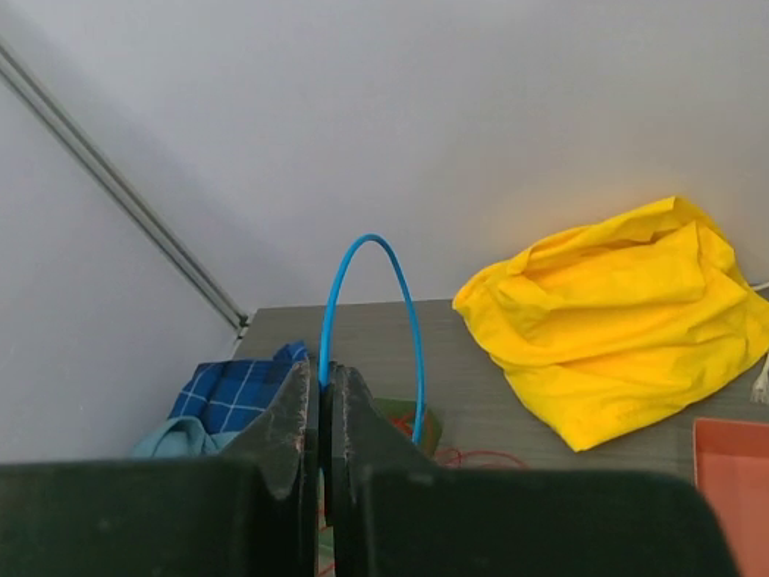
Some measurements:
The yellow cloth at (627, 316) or the striped cloth at (226, 394): which one is farther away from the camera? Reply in plain English.
=> It would be the striped cloth.
Find the real distance, not the image one, between the striped cloth at (226, 394) and the yellow cloth at (627, 316). Reply in plain English.
=> I get 22.2 inches.
How wide is the yellow cloth at (627, 316) from the gripper's point of view? Reply in plain English.
=> It measures about 10.9 inches.
